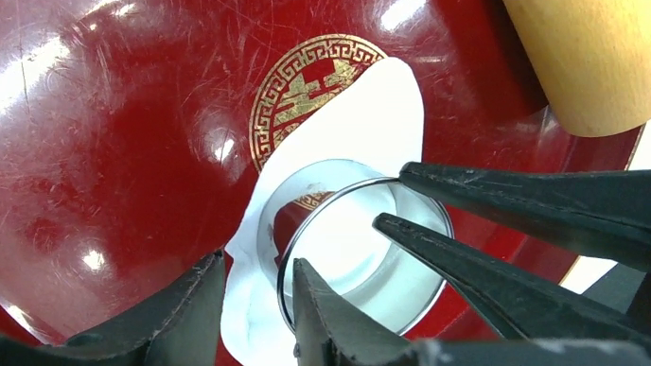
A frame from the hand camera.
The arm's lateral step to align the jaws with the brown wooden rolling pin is 120 millimetres right.
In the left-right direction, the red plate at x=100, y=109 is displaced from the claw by 53 millimetres left.
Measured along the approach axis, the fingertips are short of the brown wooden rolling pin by 67 millimetres.
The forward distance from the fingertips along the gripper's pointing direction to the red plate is 34 millimetres.
